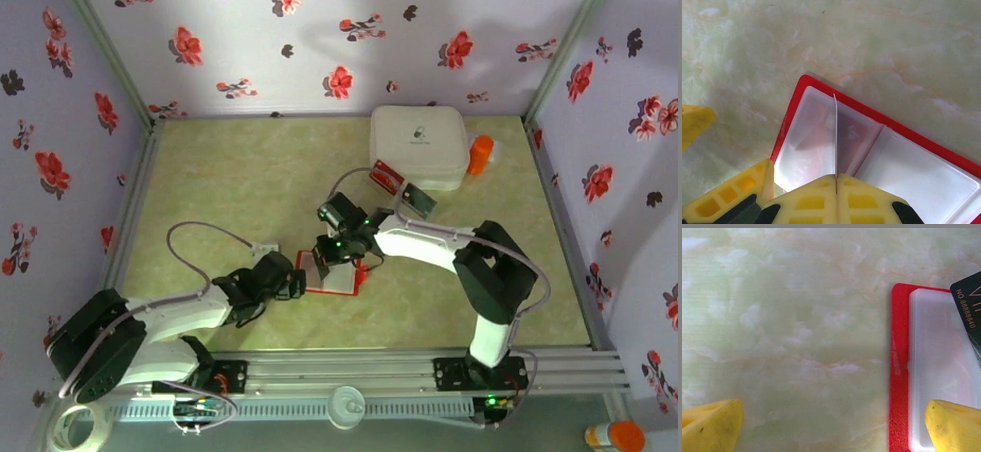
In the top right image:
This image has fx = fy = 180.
tool tip to the credit card at pixel 836,135 ... 2.0 in.
